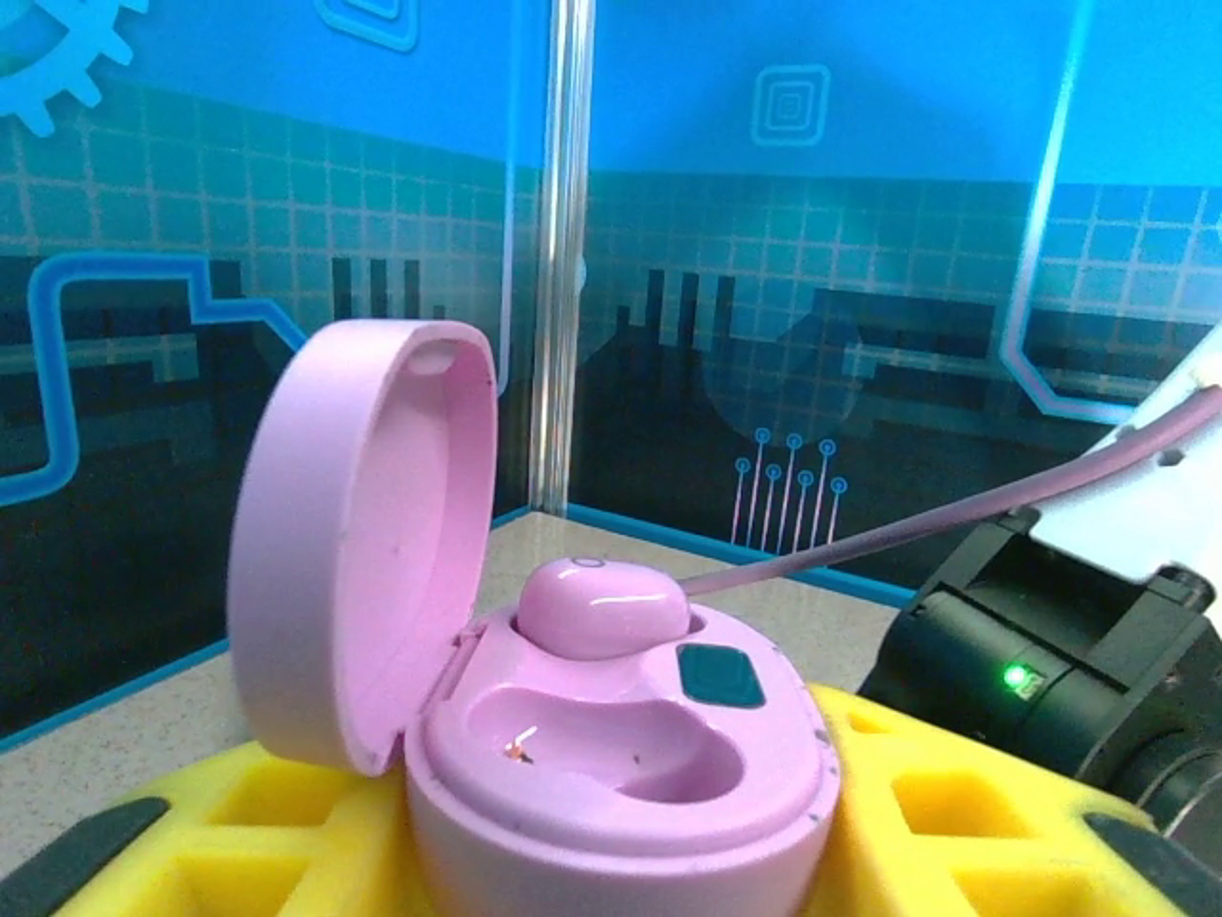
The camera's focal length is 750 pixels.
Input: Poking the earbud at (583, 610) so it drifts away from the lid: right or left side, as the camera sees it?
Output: left
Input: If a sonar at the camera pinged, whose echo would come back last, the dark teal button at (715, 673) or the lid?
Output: the dark teal button
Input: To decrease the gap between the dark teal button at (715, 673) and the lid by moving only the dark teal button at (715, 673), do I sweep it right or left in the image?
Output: left
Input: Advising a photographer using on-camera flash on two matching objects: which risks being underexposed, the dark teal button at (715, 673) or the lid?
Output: the dark teal button
